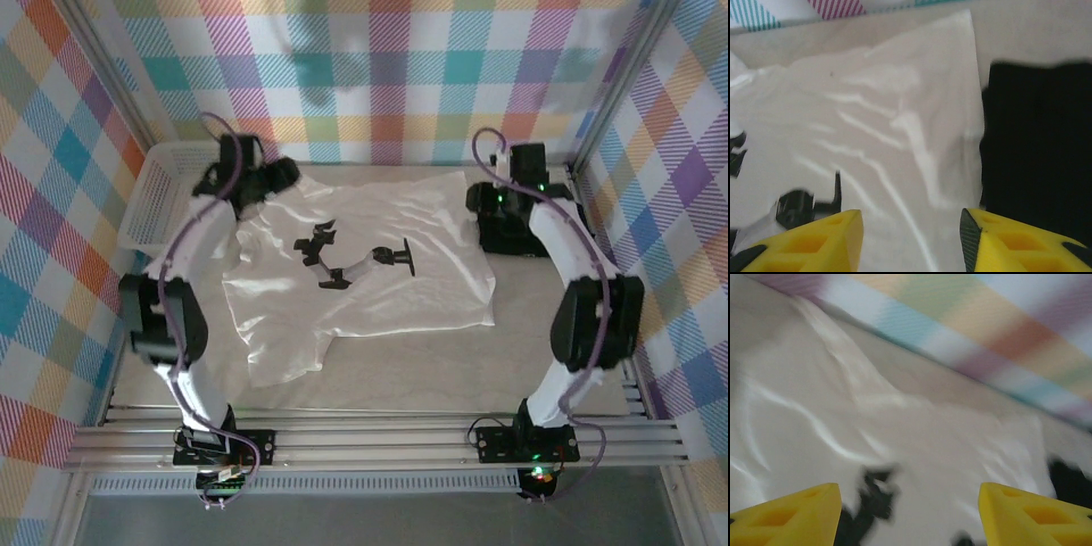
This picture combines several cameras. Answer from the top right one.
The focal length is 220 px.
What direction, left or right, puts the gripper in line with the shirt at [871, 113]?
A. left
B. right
A
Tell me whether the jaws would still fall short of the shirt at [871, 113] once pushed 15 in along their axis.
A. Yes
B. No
B
